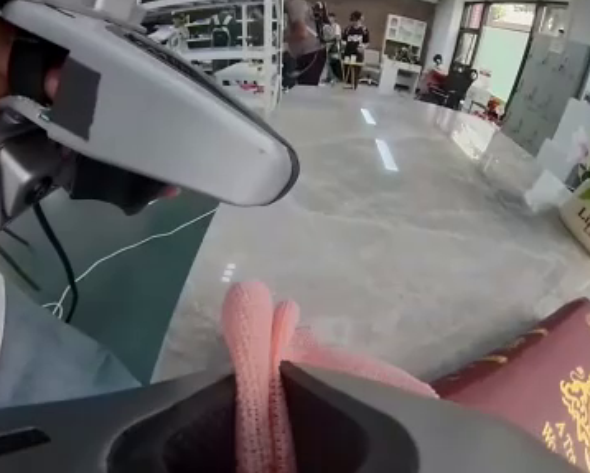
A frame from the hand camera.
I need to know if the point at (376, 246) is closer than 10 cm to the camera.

nope

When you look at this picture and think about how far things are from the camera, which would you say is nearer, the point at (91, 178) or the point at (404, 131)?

the point at (91, 178)

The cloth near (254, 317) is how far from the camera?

~10.3 cm

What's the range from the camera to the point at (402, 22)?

~375.9 cm

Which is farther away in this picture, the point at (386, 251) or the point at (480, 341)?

the point at (386, 251)

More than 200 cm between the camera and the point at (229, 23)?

yep

